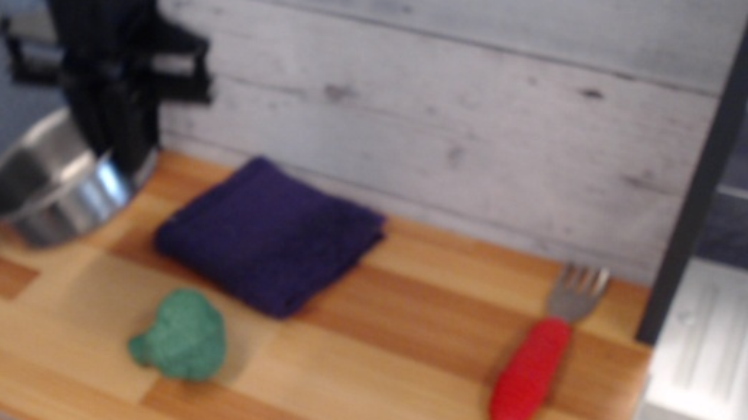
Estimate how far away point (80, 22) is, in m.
0.363
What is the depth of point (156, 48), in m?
0.368
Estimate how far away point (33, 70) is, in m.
0.402
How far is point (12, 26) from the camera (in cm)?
39.2
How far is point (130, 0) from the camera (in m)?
0.372
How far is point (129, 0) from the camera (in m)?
0.371
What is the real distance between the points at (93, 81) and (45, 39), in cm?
2.6
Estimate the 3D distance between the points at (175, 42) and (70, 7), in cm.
4.4
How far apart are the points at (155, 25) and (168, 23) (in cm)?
0.6
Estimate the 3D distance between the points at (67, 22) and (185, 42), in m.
0.050
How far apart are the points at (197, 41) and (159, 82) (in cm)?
2.7
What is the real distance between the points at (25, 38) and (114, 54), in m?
0.046
